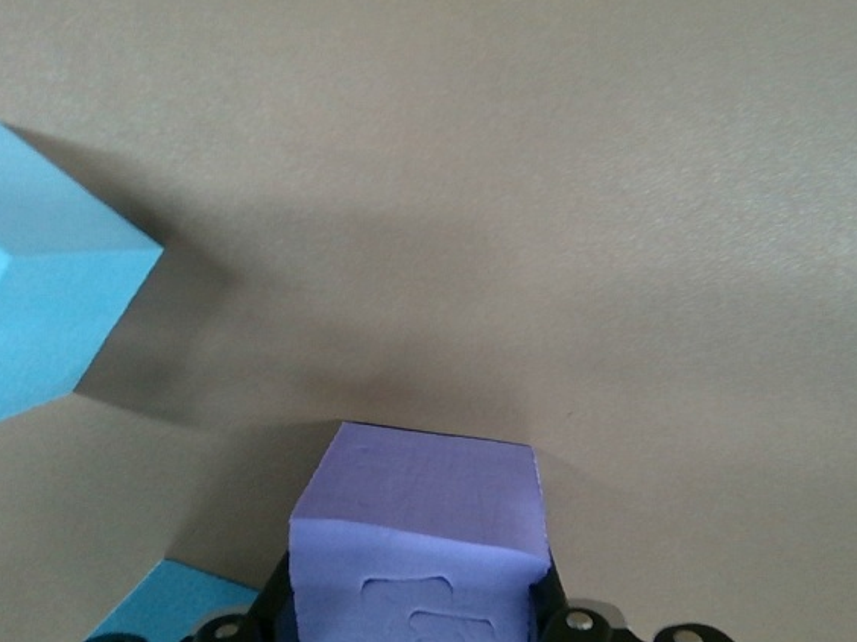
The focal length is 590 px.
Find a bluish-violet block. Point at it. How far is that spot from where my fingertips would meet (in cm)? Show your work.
Where the fingertips would meet: at (417, 568), depth ≈ 16.4 cm
Bluish-violet block: at (420, 550), depth ≈ 13.3 cm
Forward = object depth - fingertip depth = 13.3 - 16.4 = -3.1 cm
Right of the fingertips ≈ 0.3 cm
Down from the fingertips ≈ -1.5 cm
Total distance = √(forward² + right² + down²) = √((-3.1)² + 0.3² + (-1.5)²) = 3.5 cm
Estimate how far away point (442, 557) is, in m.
0.13
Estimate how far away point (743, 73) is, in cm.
16.0
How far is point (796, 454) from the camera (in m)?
0.18
